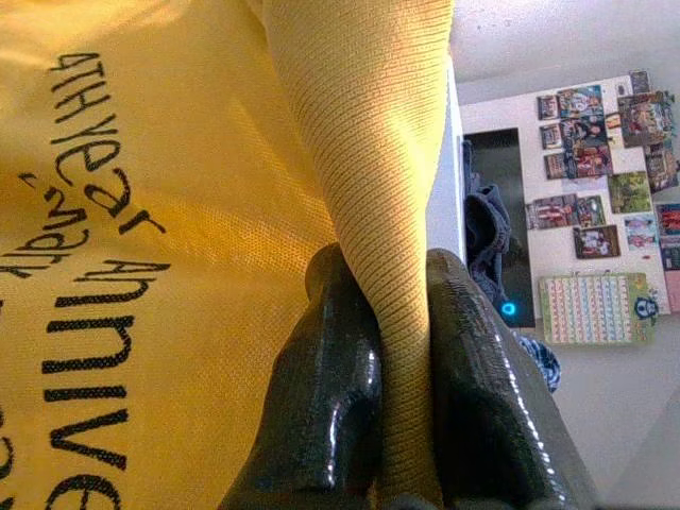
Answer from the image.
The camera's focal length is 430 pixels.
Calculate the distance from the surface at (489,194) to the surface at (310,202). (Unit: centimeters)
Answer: 59.7
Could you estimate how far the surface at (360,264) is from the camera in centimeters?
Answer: 7.0
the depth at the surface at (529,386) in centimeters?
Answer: 5.9
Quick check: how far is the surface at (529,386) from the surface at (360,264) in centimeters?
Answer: 3.0
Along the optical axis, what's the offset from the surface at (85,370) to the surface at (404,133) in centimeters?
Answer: -2.3
